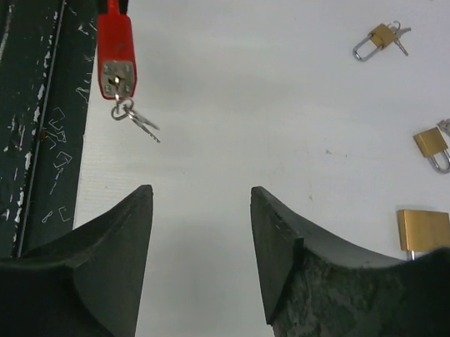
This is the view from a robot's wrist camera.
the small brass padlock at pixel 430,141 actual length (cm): 5.8
